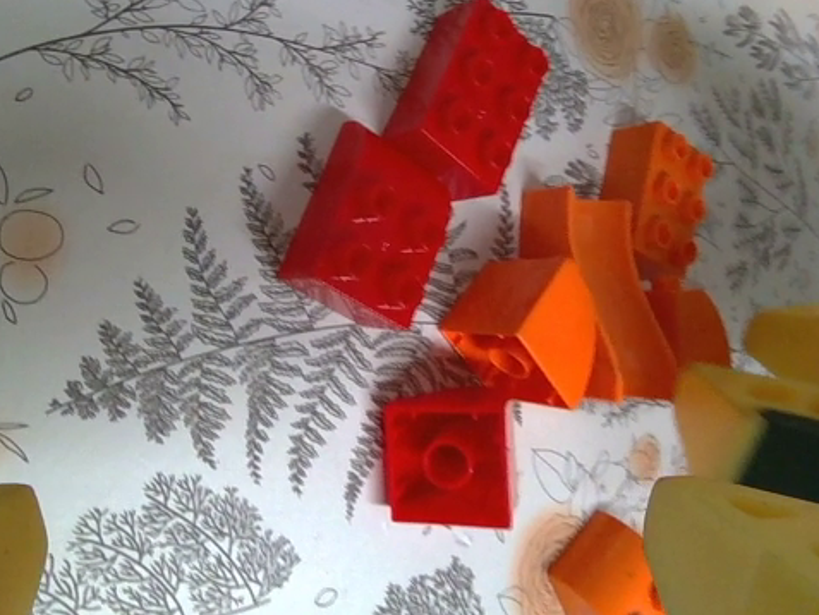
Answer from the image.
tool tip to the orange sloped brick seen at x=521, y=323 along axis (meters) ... 0.081
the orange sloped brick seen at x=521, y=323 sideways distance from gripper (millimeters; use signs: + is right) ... 47
